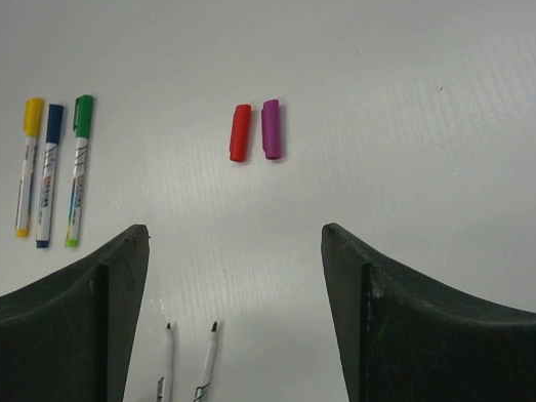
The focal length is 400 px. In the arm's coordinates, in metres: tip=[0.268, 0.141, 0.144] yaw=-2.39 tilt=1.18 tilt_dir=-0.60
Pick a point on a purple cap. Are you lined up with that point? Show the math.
Purple cap: pixel (270, 113)
Spot straight below the gripper: (327, 254)
Gap right in the picture ≈ -0.033 m
Gap up in the picture ≈ 0.099 m
Picture right, in the arm's axes = (cos(yaw), sin(yaw)) = (cos(-2.39), sin(-2.39)) = (-0.731, -0.683)
Picture up, in the arm's axes = (-sin(yaw), cos(yaw)) = (0.683, -0.731)
Move = gap right × picture right + gap up × picture up = -0.033 × (-0.731, -0.683) + 0.099 × (0.683, -0.731) = (0.092, -0.050) m
Target = tip + move = (0.268, 0.141) + (0.092, -0.050) = (0.360, 0.091) m
Distance to move = √(0.092² + (-0.050)²) = 0.105 m
Lined up (within 0.02 m)? 0.105 ≥ 0.02, so no
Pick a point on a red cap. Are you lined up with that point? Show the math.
Red cap: pixel (243, 112)
Spot straight below the gripper: (327, 254)
Gap right in the picture ≈ -0.053 m
Gap up in the picture ≈ 0.104 m
Picture right, in the arm's axes = (cos(yaw), sin(yaw)) = (cos(-2.39), sin(-2.39)) = (-0.731, -0.683)
Picture up, in the arm's axes = (-sin(yaw), cos(yaw)) = (0.683, -0.731)
Move = gap right × picture right + gap up × picture up = -0.053 × (-0.731, -0.683) + 0.104 × (0.683, -0.731) = (0.110, -0.040) m
Target = tip + move = (0.268, 0.141) + (0.110, -0.040) = (0.378, 0.101) m
Distance to move = √(0.110² + (-0.040)²) = 0.117 m
Lined up (within 0.02 m)? 0.117 ≥ 0.02, so no
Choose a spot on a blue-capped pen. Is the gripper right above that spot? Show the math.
Blue-capped pen: pixel (53, 127)
Spot straight below the gripper: (327, 254)
Gap right in the picture ≈ -0.255 m
Gap up in the picture ≈ 0.127 m
Picture right, in the arm's axes = (cos(yaw), sin(yaw)) = (cos(-2.39), sin(-2.39)) = (-0.731, -0.683)
Picture up, in the arm's axes = (-sin(yaw), cos(yaw)) = (0.683, -0.731)
Move = gap right × picture right + gap up × picture up = -0.255 × (-0.731, -0.683) + 0.127 × (0.683, -0.731) = (0.273, 0.081) m
Target = tip + move = (0.268, 0.141) + (0.273, 0.081) = (0.541, 0.222) m
Distance to move = √(0.273² + 0.081²) = 0.285 m
Lined up (within 0.02 m)? 0.285 ≥ 0.02, so no
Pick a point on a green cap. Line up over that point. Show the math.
Green cap: pixel (85, 102)
Spot straight below the gripper: (327, 254)
Gap right in the picture ≈ -0.214 m
Gap up in the picture ≈ 0.145 m
Picture right, in the arm's axes = (cos(yaw), sin(yaw)) = (cos(-2.39), sin(-2.39)) = (-0.731, -0.683)
Picture up, in the arm's axes = (-sin(yaw), cos(yaw)) = (0.683, -0.731)
Move = gap right × picture right + gap up × picture up = -0.214 × (-0.731, -0.683) + 0.145 × (0.683, -0.731) = (0.255, 0.040) m
Target = tip + move = (0.268, 0.141) + (0.255, 0.040) = (0.523, 0.181) m
Distance to move = √(0.255² + 0.040²) = 0.258 m
Lined up already (within 0.02 m)? 0.258 ≥ 0.02, so no
